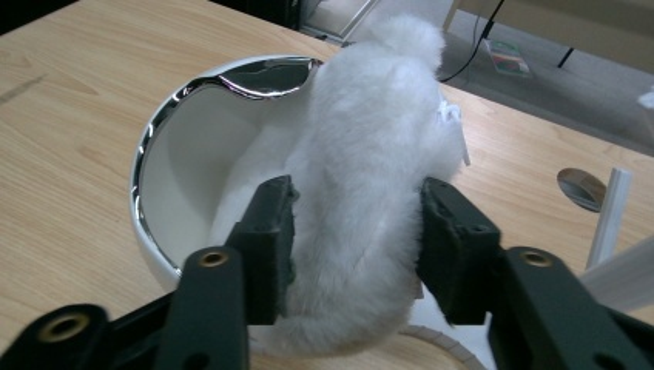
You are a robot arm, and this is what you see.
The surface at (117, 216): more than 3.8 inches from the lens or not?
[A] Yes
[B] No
A

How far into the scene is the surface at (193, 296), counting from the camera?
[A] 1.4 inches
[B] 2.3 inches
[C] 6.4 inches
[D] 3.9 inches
B

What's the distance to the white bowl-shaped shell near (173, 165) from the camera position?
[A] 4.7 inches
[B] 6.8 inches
B

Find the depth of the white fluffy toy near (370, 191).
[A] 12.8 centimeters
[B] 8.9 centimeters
B

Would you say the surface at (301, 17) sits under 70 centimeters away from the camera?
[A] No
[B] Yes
A

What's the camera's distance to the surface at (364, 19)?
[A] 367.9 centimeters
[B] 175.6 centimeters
B

